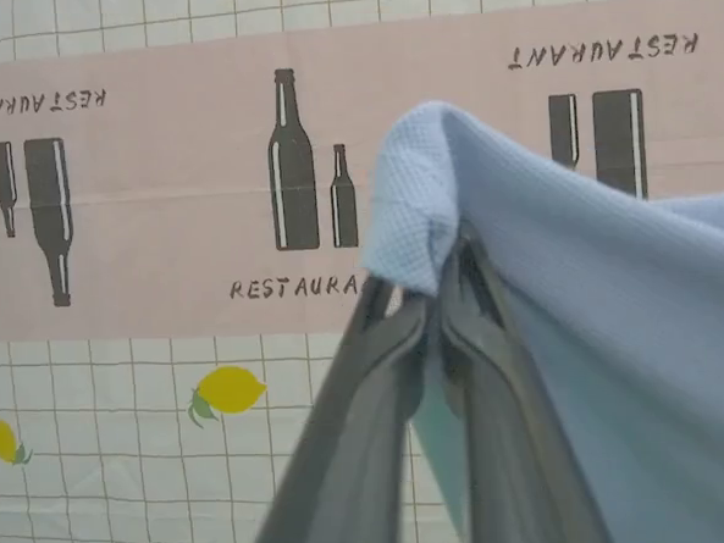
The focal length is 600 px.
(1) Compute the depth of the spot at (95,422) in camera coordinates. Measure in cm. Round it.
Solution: 66 cm
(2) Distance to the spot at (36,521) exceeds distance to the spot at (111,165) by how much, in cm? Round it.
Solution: 10 cm
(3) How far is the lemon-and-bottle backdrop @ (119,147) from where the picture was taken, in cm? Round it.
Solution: 59 cm
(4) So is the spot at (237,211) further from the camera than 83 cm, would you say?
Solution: no
